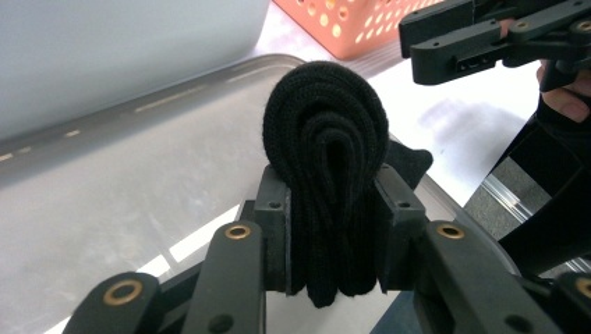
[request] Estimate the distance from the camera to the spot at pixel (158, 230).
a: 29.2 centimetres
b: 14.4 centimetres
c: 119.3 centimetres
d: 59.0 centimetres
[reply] b
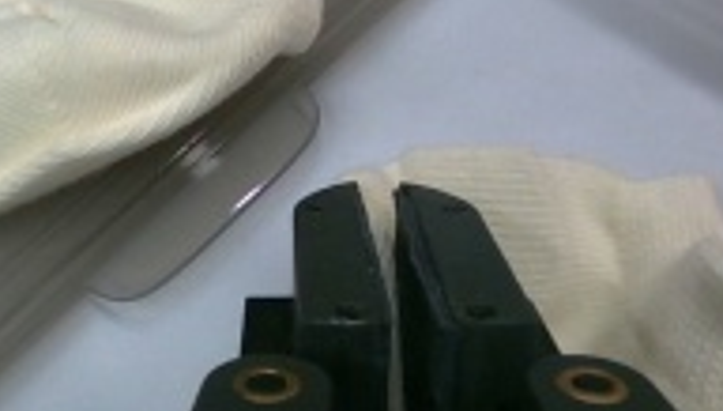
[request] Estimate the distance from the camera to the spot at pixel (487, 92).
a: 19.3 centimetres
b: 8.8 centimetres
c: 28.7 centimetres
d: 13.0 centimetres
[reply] d
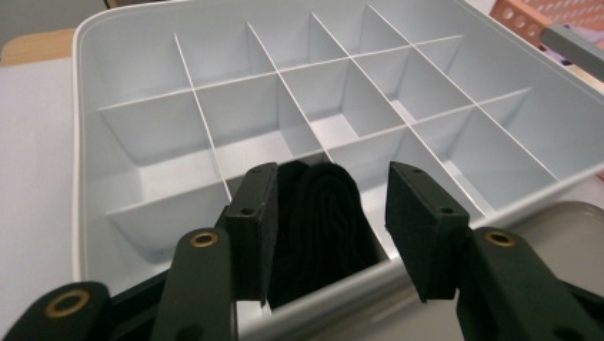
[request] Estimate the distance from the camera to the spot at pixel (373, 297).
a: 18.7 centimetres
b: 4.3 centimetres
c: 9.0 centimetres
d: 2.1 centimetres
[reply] a
